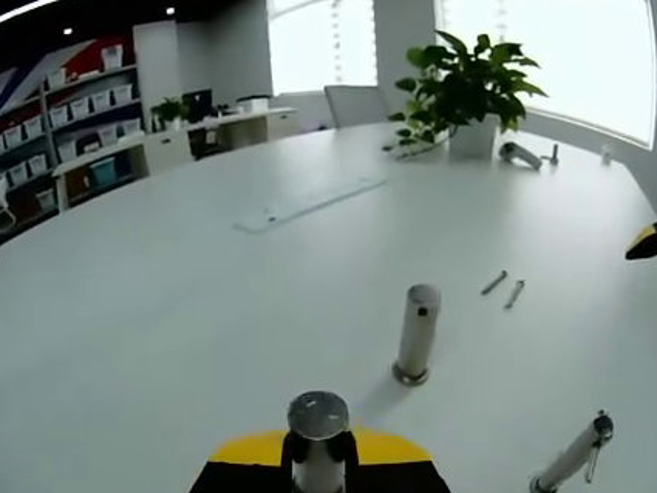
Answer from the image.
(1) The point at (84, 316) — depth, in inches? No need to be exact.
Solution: 10
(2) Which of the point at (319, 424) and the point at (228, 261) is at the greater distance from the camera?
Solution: point at (228, 261)
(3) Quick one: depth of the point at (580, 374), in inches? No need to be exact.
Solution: 7
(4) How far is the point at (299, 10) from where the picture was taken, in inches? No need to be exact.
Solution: 126
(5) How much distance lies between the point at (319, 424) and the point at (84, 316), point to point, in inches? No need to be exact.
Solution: 12
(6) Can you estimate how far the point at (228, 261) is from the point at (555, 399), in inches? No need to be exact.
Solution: 13
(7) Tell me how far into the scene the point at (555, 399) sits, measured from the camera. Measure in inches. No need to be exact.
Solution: 7
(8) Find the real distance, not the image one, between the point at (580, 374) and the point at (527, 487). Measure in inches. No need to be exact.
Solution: 4
